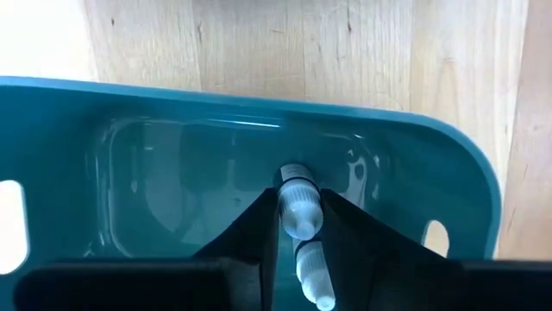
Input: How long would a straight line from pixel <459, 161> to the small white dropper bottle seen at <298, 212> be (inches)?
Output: 2
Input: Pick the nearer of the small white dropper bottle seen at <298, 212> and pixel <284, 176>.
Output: small white dropper bottle seen at <298, 212>
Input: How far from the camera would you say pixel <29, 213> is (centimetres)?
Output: 10
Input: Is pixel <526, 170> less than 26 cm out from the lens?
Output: yes
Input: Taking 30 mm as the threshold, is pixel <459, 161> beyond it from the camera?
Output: yes
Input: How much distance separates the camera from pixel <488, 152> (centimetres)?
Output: 13
